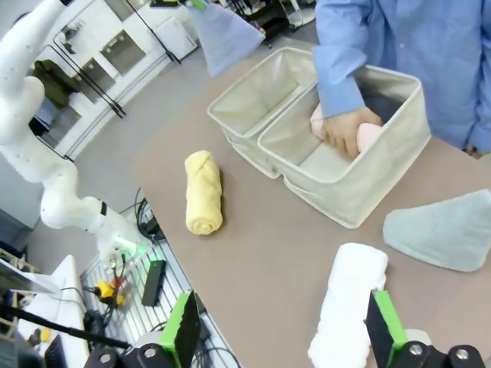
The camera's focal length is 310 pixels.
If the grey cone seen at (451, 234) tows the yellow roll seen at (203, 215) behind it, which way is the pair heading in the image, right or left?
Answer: right
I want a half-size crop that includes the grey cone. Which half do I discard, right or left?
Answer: left
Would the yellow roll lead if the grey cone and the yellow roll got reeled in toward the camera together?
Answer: no
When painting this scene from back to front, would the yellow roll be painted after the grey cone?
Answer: no
